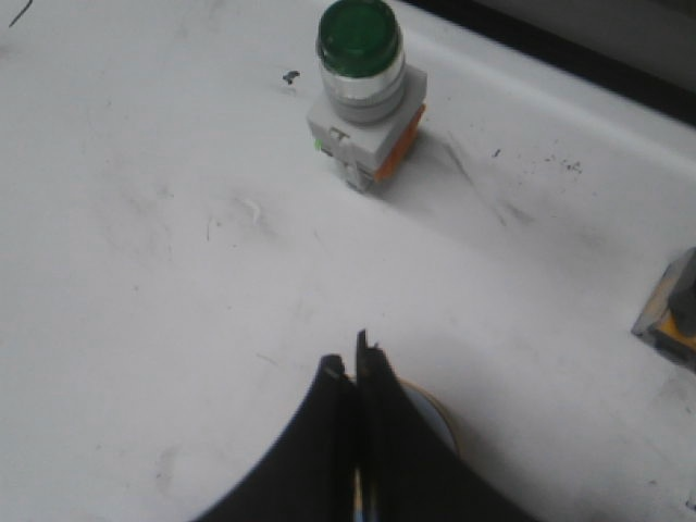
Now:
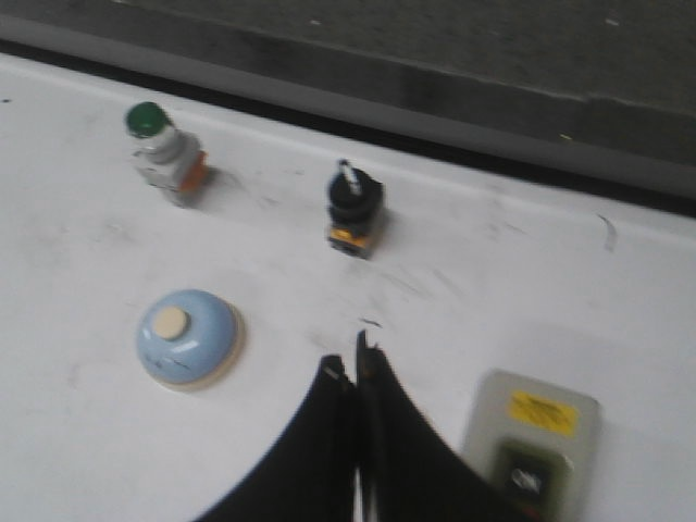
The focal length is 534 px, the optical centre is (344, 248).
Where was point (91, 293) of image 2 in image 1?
[203, 317]
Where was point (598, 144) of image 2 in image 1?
out of view
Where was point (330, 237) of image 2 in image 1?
[651, 323]
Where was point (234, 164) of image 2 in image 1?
[455, 129]
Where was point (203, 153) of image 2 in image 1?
[423, 108]
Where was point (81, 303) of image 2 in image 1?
[184, 333]
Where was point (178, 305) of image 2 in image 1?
hidden
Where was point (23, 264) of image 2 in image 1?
[98, 242]
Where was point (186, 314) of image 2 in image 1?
hidden
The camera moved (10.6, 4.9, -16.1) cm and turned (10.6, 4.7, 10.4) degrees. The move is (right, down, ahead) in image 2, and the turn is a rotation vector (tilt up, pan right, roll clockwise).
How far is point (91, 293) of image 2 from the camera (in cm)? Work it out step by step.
Same point in image 1: (203, 317)
Lens distortion: small
Corrected for the turn = (203, 317) rotated by (-10.6, -4.7, -10.4) degrees = (173, 455)
Shift in y = 455 - 293 = 162 px
Pixels from centre = 455 - 248 = 207 px
Depth = (focal length * move down - pixels from centre * move ahead) / shift = (534 * 4.9 - 207 * (-16.1)) / 162 = (2616.6 - (-3332.7)) / 162 = 5949.3 / 162 = 36.7 cm
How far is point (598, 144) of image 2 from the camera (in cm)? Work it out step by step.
Same point in image 1: out of view, so can't triangulate
Depth by eye ≈ 31.2 cm
